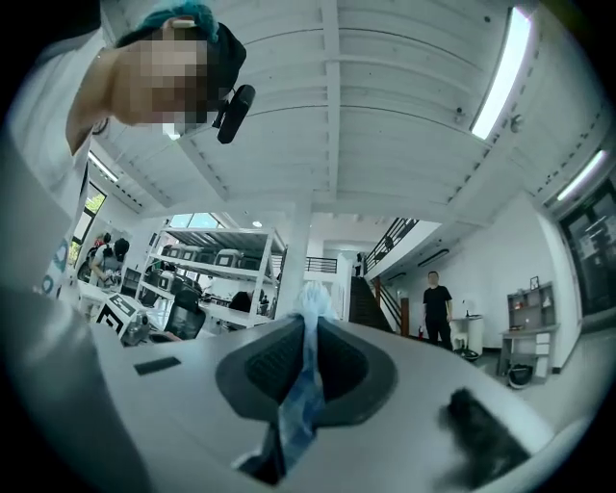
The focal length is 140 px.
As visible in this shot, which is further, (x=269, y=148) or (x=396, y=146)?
(x=269, y=148)

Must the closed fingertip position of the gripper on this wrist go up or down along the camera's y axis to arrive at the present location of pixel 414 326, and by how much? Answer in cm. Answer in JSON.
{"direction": "down", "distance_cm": 280.7}

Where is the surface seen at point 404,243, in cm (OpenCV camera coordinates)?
(250.6, -7.6, 348.5)

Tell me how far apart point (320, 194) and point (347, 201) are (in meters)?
0.432

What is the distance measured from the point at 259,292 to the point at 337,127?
168.9cm

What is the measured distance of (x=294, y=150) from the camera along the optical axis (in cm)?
162.3

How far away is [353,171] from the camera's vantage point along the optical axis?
1815 mm

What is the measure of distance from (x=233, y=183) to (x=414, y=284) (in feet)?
19.998

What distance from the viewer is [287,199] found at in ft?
7.274

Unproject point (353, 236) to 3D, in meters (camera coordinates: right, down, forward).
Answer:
(2.460, -0.552, 8.152)

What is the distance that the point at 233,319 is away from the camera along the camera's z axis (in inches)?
42.55

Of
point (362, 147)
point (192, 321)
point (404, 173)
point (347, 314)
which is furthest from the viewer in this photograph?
point (347, 314)

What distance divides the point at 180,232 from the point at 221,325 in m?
1.563

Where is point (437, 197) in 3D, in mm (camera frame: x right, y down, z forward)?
(2078, -792, 1869)

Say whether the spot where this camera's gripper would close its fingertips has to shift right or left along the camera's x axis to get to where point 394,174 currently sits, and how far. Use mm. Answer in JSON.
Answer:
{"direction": "right", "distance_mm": 1152}

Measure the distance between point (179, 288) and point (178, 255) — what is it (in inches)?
18.77

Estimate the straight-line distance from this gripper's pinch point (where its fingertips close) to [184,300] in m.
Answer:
1.578

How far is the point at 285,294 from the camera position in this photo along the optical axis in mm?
1595

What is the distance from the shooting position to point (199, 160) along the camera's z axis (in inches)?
64.70

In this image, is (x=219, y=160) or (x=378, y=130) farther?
(x=219, y=160)

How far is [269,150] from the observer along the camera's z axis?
164.0 cm

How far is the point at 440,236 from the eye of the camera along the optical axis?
108.69 inches

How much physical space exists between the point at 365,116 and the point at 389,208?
132.8 cm

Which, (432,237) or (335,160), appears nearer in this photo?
(335,160)

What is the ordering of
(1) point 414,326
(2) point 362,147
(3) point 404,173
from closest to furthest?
(2) point 362,147
(3) point 404,173
(1) point 414,326

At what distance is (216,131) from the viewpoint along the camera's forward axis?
134.0 cm

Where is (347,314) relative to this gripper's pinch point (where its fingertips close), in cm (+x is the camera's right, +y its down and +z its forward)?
(90.0, 160.9, 315.9)
